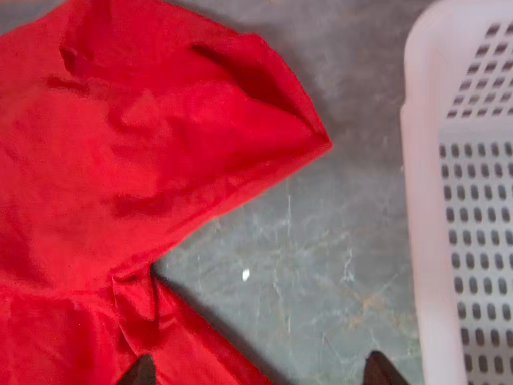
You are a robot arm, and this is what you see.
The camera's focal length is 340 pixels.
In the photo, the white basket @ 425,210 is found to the right of the gripper.
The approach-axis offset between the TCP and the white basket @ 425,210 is 7.8 centimetres.
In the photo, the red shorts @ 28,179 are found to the left of the gripper.
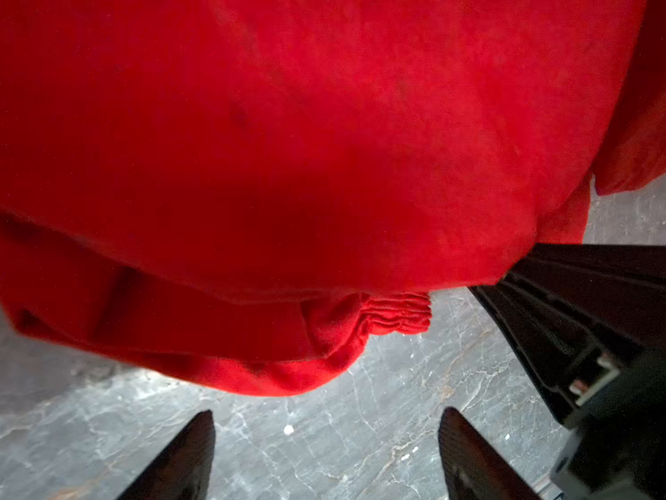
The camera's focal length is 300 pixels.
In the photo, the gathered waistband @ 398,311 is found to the right of the gripper.
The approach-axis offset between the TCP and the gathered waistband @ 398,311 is 5.0 centimetres.
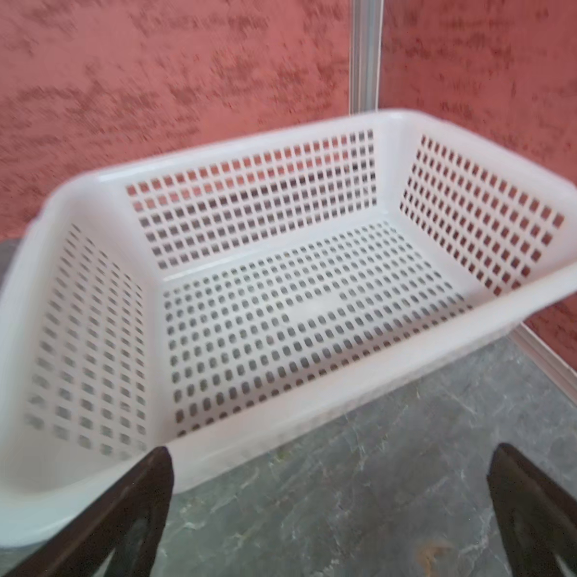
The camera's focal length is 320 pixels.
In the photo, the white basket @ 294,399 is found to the left of the gripper.
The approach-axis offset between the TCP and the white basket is 3.5 centimetres.
